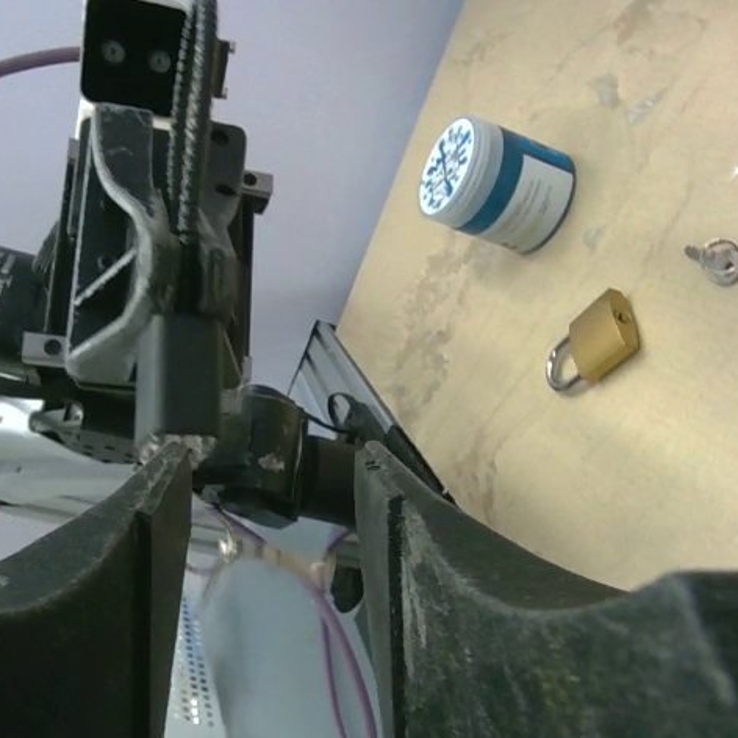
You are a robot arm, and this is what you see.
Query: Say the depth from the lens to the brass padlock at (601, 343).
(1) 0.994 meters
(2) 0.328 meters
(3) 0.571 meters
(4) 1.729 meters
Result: (2)
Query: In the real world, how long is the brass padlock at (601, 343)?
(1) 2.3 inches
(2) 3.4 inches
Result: (1)
